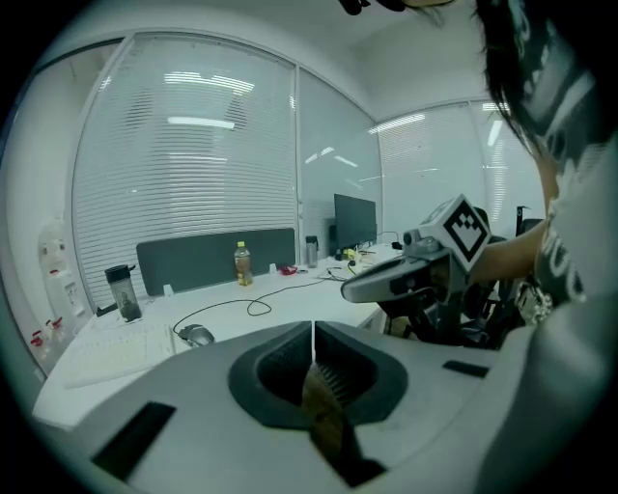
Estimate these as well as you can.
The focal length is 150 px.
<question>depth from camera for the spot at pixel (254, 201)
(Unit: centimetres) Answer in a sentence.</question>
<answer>Along the camera's viewing axis, the spot at pixel (254, 201) is 74.3 centimetres out.</answer>
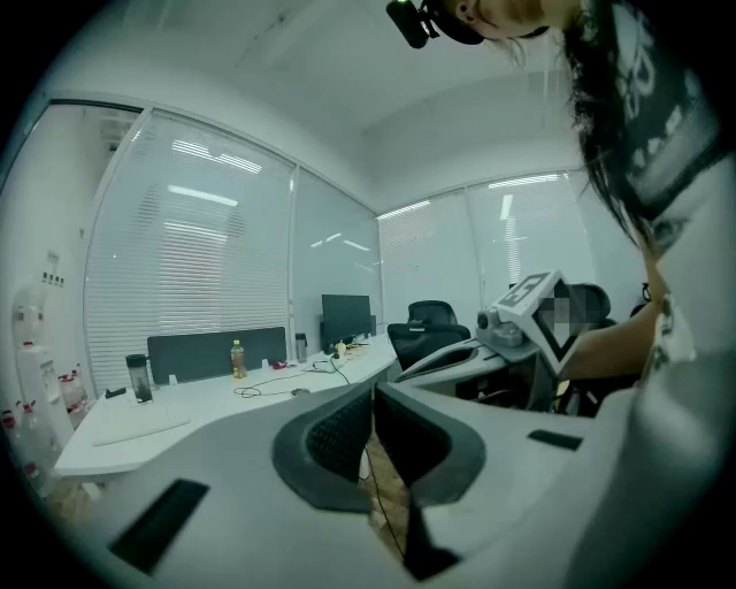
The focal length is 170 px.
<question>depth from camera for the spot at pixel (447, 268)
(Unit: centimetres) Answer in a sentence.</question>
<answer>Along the camera's viewing axis, the spot at pixel (447, 268) is 179.5 centimetres out.</answer>
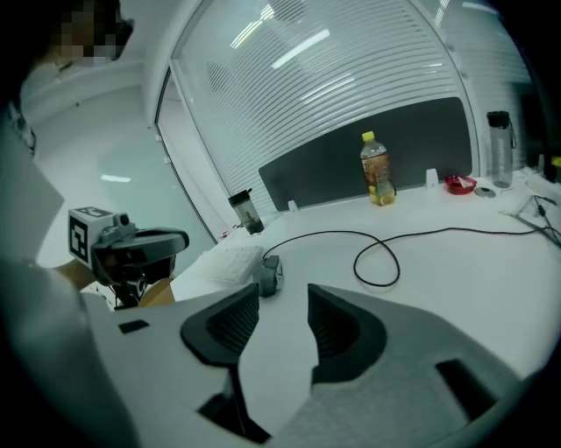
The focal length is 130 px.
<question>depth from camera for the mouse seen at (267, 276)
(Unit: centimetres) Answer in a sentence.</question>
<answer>Along the camera's viewing axis, the mouse seen at (267, 276) is 24.2 centimetres out.</answer>
